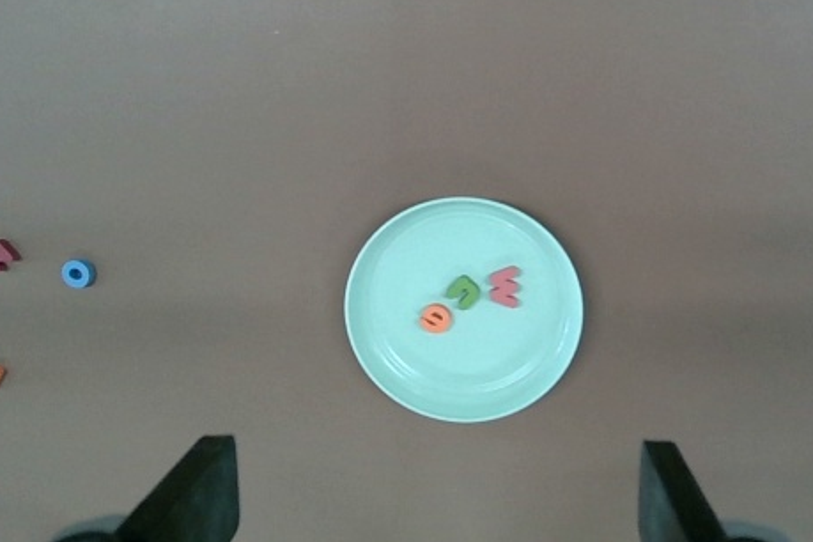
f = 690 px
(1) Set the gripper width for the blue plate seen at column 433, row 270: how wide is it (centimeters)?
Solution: ~20 cm
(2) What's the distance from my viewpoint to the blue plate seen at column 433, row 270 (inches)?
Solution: ~23 in
